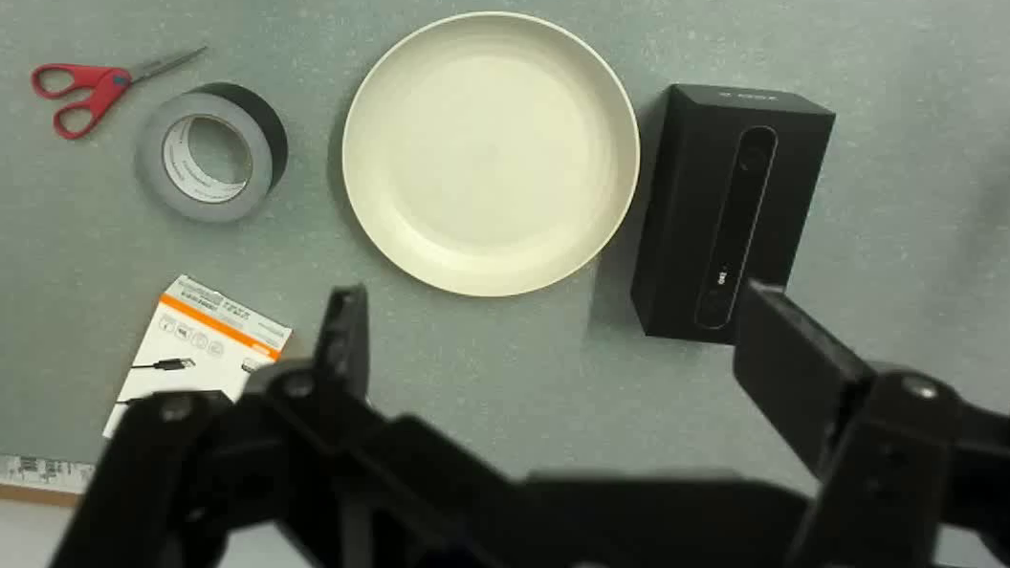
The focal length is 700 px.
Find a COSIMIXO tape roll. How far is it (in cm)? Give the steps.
Pixel: (213, 201)
Edge pixels: (168, 204), (258, 95)
Apparent size = √((258 − 168)² + (204 − 95)²) = 141 px
Real size ≈ 12.8 cm
Distance = focal length × real size / apparent size = 700 × 12.8 / 141 = 63.5 cm
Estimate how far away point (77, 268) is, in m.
0.722
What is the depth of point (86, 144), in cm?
67.1
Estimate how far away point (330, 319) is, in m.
0.142
